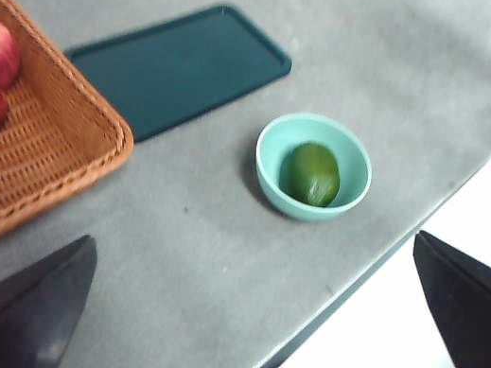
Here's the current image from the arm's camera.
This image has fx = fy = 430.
(1) Is the gripper going to be short of the avocado at 313,174 even after moving 60 centimetres in the direction it points?
Solution: no
(2) How far must I push the gripper forward so the fingertips line up with the bowl at 356,162? Tell me briefly.
Solution: 31.9 centimetres from the fingertips.
(3) Identify whether the avocado at 313,174 is left or right of the gripper in the image. Tell me briefly.
Solution: Should be right.
(4) The gripper must shift which way to line up with the bowl at 356,162, left or right? Tell me briefly.
Solution: Right, no doubt.
